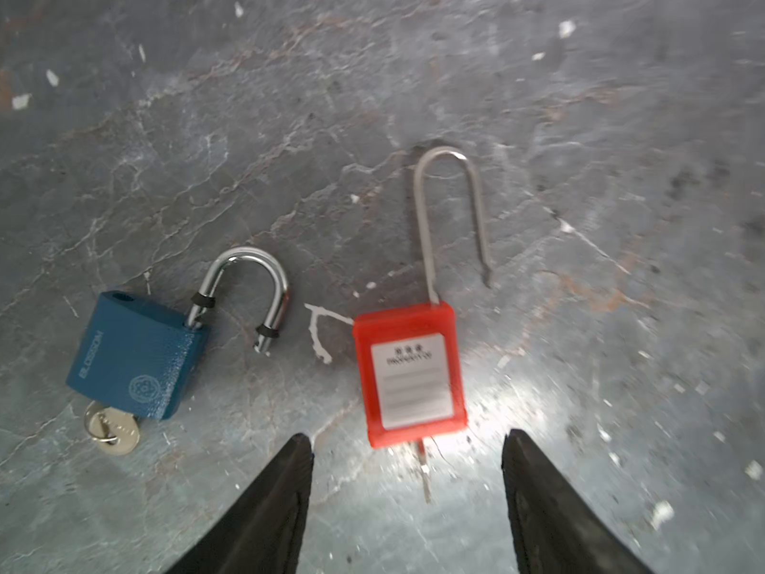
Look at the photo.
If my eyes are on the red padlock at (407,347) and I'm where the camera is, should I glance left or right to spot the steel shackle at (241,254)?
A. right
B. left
B.
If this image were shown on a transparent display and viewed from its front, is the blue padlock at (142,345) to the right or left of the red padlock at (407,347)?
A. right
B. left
B.
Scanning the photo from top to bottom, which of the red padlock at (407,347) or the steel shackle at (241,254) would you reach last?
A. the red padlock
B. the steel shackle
A.
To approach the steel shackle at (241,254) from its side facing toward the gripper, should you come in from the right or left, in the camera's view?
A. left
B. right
B.
